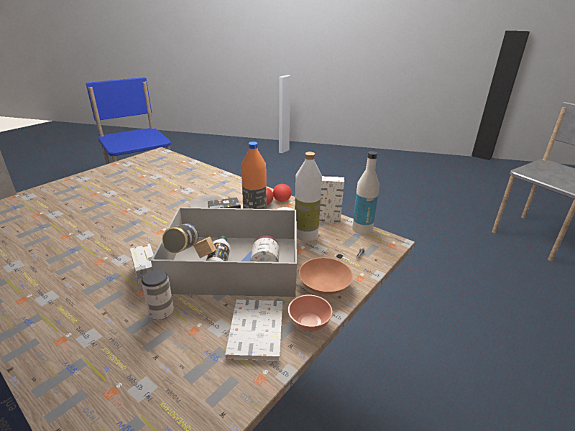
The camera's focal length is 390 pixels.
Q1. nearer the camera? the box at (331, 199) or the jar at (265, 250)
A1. The jar

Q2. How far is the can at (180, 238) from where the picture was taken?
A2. 1.08 meters

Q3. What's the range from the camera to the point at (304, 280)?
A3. 1.15 meters

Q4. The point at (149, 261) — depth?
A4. 1.13 meters

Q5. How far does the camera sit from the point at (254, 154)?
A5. 1.32 meters

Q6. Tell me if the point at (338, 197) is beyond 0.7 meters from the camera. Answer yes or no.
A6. Yes

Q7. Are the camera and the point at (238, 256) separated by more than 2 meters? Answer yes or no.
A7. No

